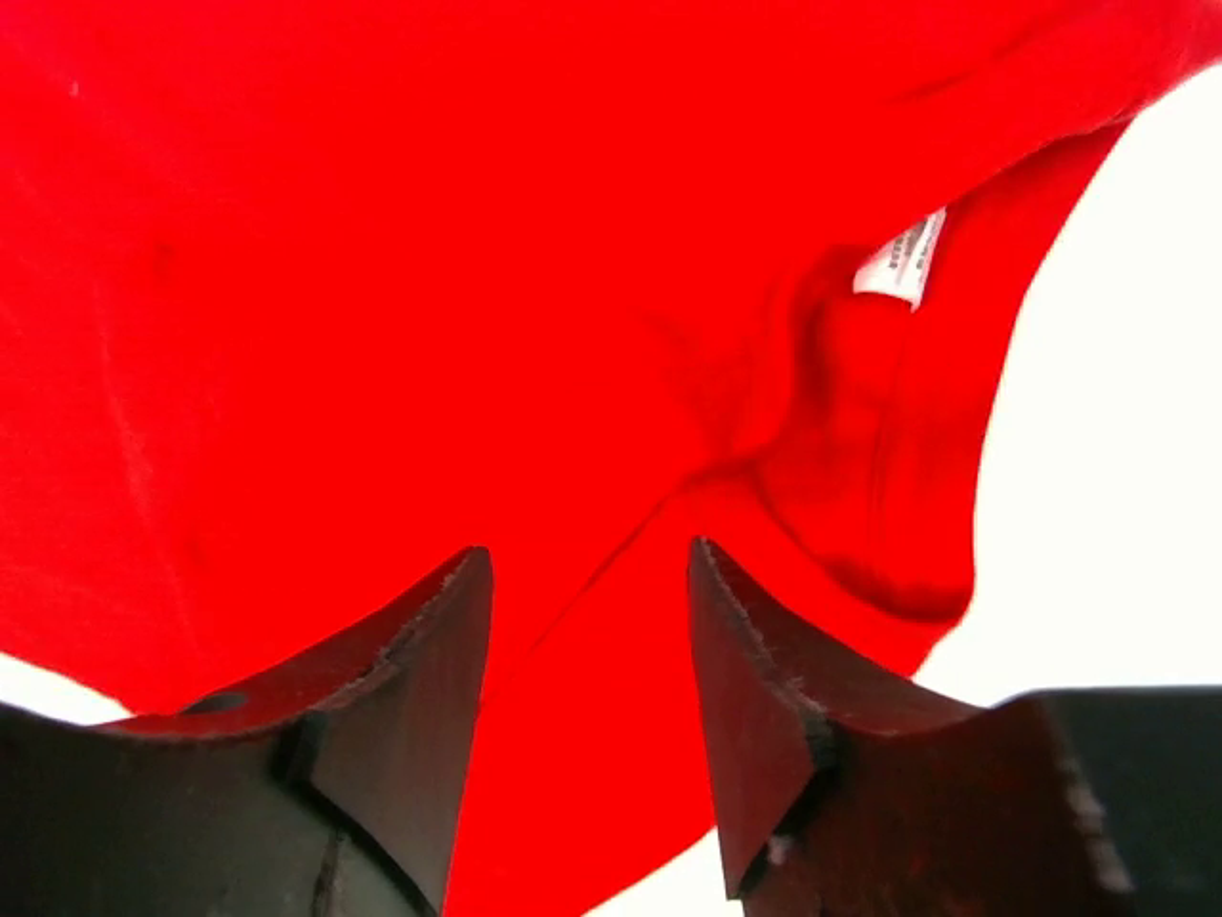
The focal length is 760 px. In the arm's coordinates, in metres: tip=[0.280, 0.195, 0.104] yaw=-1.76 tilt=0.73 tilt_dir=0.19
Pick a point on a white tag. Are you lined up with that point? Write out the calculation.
White tag: at (898, 272)
Where the gripper would land if it went straight down: (677, 480)
Offset right in the picture ≈ 0.056 m
Offset up in the picture ≈ 0.057 m
Picture right, in the arm's axes = (cos(yaw), sin(yaw)) = (cos(-1.76), sin(-1.76)) = (-0.188, -0.982)
Picture up, in the arm's axes = (-sin(yaw), cos(yaw)) = (0.982, -0.188)
Move = offset right × picture right + offset up × picture up = 0.056 × (-0.188, -0.982) + 0.057 × (0.982, -0.188) = (0.045, -0.066) m
New position = tip + move = (0.280, 0.195) + (0.045, -0.066) = (0.325, 0.129) m
Length of the move = √(0.045² + (-0.066)²) = 0.080 m
Lined up (within 0.02 m)? 0.080 ≥ 0.02, so no
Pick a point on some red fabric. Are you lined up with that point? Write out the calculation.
Red fabric: at (384, 285)
Where the gripper would land if it went straight down: (677, 480)
Offset right in the picture ≈ -0.093 m
Offset up in the picture ≈ 0.056 m
Picture right, in the arm's axes = (cos(yaw), sin(yaw)) = (cos(-1.76), sin(-1.76)) = (-0.188, -0.982)
Picture up, in the arm's axes = (-sin(yaw), cos(yaw)) = (0.982, -0.188)
Move = offset right × picture right + offset up × picture up = -0.093 × (-0.188, -0.982) + 0.056 × (0.982, -0.188) = (0.072, 0.081) m
New position = tip + move = (0.280, 0.195) + (0.072, 0.081) = (0.352, 0.276) m
Length of the move = √(0.072² + 0.081²) = 0.108 m
Lined up (within 0.02 m)? 0.108 ≥ 0.02, so no
